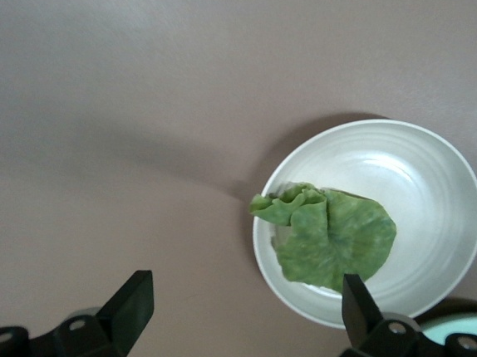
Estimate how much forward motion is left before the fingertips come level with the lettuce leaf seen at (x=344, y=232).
12 cm.
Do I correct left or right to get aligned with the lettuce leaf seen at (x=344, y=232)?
Right.
